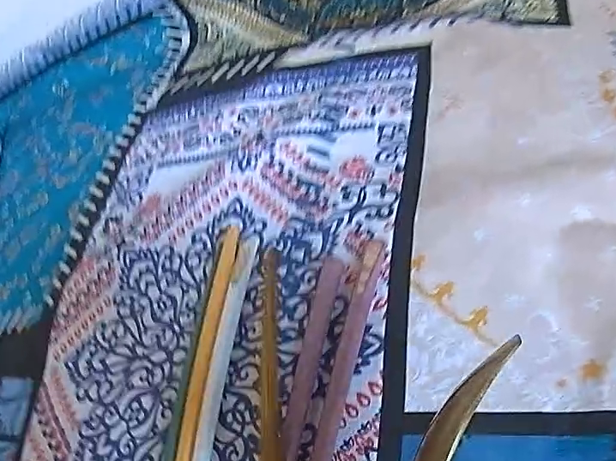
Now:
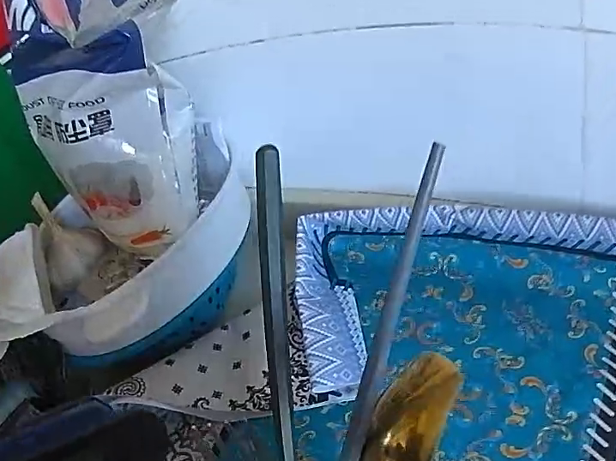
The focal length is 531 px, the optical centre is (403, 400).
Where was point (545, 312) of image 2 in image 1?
[116, 83]
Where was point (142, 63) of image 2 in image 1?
out of view
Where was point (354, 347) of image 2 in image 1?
out of view
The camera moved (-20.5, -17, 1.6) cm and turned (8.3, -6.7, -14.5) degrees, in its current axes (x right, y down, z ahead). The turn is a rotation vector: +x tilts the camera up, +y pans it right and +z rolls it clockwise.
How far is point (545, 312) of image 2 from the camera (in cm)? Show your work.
Same point in image 1: (116, 83)
Lens distortion: too large to triangulate
Depth by eye ~ 33.1 cm
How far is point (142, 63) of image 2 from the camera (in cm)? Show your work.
Same point in image 1: out of view, so can't triangulate
Depth by eye ~ 19.5 cm
